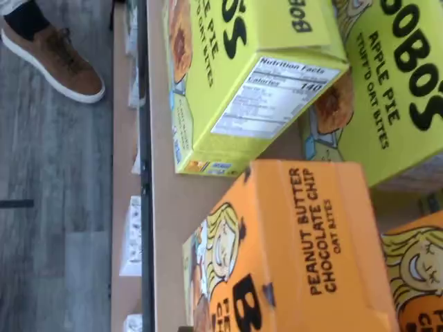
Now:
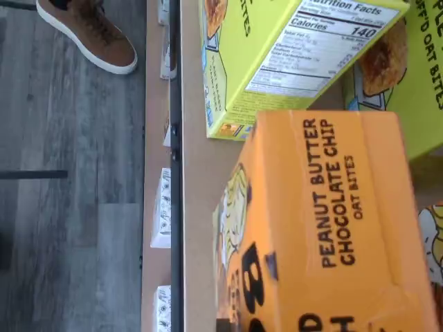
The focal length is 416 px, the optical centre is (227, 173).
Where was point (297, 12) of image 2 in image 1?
[253, 72]
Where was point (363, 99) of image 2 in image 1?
[317, 136]
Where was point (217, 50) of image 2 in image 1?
[184, 94]
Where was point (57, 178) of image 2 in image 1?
[22, 208]
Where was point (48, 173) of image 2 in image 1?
[14, 202]
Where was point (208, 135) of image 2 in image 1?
[176, 171]
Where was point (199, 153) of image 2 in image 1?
[168, 188]
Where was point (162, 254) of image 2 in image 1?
[132, 283]
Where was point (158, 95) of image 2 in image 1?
[126, 123]
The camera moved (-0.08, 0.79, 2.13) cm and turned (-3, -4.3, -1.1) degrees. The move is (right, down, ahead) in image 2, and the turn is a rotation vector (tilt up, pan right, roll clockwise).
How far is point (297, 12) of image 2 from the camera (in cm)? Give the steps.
Match in image 1: (253, 72)
Lens distortion: small
With the camera's turn undone = (253, 72) rotated by (3, 4.3, 1.1) degrees = (287, 49)
Parallax in y = 49 - 12 = 37 px
Pixels from centre = 49 - 173 = -124 px
Depth = (focal length · move down - pixels from centre · move ahead) / parallax = (416 · 0.79 - (-124) · 2.13) / 37 = (328.64 - (-264.12)) / 37 = 592.76 / 37 = 16.0 cm
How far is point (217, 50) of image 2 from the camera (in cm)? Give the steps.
Match in image 1: (184, 94)
Lens distortion: small
With the camera's turn undone = (184, 94) rotated by (3, 4.3, 1.1) degrees = (217, 71)
Parallax in y = 71 - 50 = 21 px
Pixels from centre = 71 - 173 = -102 px
Depth = (focal length · move down - pixels from centre · move ahead) / parallax = (416 · 0.79 - (-102) · 2.13) / 21 = (328.64 - (-217.26)) / 21 = 545.9 / 21 = 26.0 cm
